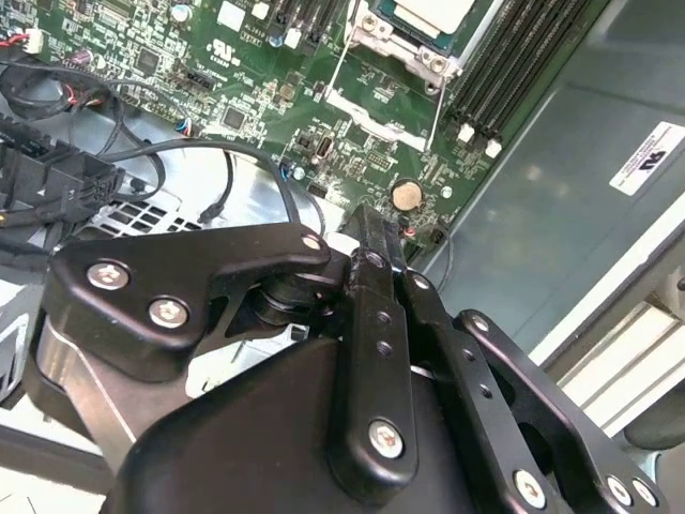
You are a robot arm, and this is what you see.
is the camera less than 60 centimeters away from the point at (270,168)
Yes.

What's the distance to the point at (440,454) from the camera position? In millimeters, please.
Approx. 73 millimeters.

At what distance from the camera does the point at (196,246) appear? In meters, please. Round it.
Approx. 0.09 meters.

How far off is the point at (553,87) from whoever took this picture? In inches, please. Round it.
Approx. 10 inches.

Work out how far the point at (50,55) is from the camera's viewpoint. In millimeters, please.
Approx. 251 millimeters.

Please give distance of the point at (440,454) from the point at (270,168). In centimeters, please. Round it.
Approx. 22 centimeters.

